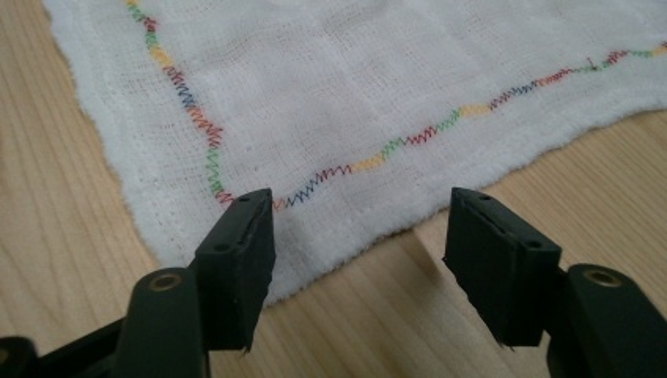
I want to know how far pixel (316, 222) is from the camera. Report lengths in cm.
About 11.4 centimeters.
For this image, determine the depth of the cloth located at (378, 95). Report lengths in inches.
5.2 inches.
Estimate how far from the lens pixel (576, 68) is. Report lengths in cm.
Around 15.4 centimeters.
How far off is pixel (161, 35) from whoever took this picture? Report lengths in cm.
I'd say 13.6 centimeters.
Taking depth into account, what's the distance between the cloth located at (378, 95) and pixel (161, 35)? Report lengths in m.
Looks like 0.090 meters.
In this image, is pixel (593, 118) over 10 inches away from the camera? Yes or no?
No.
